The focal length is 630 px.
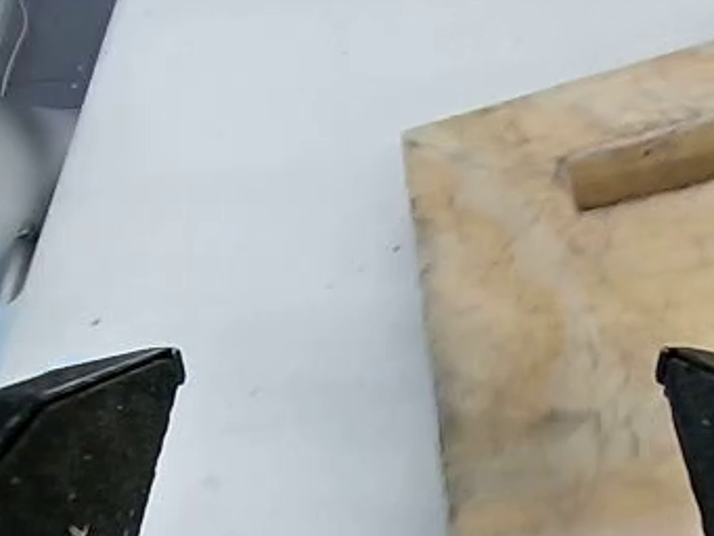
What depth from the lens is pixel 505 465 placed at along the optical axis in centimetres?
10.9

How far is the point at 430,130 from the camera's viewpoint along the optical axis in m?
0.141

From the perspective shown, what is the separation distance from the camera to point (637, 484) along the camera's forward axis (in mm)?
100

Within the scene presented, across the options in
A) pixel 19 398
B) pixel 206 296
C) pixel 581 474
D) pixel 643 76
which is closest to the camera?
pixel 19 398

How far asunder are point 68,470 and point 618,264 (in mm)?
95

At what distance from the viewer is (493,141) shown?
0.135 meters

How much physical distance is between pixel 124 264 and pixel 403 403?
0.304 feet

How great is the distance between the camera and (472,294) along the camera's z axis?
0.406ft

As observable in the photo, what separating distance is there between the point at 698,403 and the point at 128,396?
7.8 centimetres

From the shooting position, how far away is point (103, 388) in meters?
0.082

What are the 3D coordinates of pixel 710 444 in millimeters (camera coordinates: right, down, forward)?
(47, 23, 78)

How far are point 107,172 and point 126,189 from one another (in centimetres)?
1.0

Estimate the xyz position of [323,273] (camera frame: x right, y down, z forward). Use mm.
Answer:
(-8, 2, 163)

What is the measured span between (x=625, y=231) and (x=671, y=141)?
0.022m

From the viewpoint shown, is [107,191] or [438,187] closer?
[438,187]

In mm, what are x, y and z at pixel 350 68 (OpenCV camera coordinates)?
(-1, -56, 188)

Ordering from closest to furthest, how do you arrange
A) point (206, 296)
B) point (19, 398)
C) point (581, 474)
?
point (19, 398) → point (581, 474) → point (206, 296)

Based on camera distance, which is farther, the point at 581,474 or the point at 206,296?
the point at 206,296

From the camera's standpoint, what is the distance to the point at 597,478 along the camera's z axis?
0.335 ft

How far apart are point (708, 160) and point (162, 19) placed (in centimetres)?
17.5

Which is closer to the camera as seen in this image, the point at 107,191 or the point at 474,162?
the point at 474,162

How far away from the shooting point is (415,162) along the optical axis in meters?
0.139

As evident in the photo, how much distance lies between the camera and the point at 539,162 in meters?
0.130
